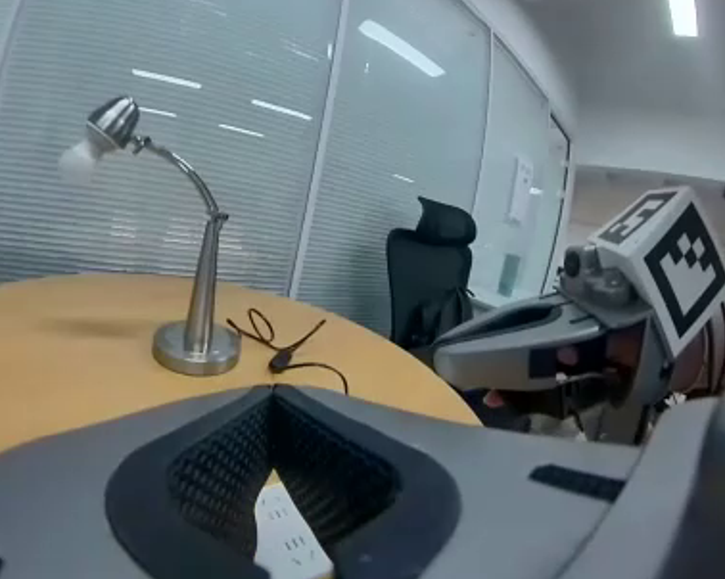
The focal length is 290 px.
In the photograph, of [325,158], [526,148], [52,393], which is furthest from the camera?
[526,148]

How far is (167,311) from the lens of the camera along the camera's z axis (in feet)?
1.763

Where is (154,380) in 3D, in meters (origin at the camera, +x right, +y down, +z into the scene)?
(-0.279, 0.140, 0.331)

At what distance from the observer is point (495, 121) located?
1661mm

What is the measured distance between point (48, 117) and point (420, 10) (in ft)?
5.316

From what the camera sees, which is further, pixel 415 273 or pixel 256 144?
pixel 415 273

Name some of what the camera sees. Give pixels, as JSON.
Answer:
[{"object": "strip", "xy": [282, 530]}]

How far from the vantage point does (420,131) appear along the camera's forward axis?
4.146 feet

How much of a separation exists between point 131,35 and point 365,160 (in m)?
0.944

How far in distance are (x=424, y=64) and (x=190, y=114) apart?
1.114 meters

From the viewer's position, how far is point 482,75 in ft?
4.841

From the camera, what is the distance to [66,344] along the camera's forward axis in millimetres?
298

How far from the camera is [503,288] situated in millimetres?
1910

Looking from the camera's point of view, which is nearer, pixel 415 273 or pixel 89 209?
pixel 89 209

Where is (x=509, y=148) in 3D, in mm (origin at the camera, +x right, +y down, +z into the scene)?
(1045, -903, 1847)

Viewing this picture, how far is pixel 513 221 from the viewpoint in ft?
6.986

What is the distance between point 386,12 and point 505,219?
1538mm

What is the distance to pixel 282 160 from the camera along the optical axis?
2.927 feet
